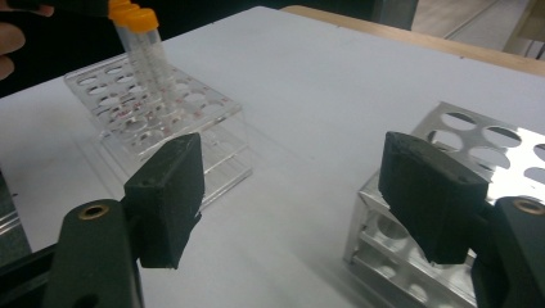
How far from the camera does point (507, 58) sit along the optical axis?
1.328 feet

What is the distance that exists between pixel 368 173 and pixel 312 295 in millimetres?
113

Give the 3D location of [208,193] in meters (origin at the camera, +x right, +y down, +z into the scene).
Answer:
(-0.052, 0.032, 0.231)

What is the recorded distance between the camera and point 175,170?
0.077m

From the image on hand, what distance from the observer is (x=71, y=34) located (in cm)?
52.9

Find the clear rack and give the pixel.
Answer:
[160,116]

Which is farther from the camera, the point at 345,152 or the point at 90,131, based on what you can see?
the point at 90,131

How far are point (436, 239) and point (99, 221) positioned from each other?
0.085 metres

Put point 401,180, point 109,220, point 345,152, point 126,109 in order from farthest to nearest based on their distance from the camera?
point 345,152
point 126,109
point 401,180
point 109,220

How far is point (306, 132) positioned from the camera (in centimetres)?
28.1

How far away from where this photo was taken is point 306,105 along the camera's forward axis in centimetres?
31.4

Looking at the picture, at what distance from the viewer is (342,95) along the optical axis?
1.066 ft

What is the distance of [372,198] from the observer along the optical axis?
0.133m

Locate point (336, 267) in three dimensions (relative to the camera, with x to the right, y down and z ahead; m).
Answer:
(0.042, 0.074, 0.182)

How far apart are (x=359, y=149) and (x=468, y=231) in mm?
191

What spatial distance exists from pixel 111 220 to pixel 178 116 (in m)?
0.140

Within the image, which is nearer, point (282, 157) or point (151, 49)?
point (151, 49)

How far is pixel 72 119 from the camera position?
1.048 feet
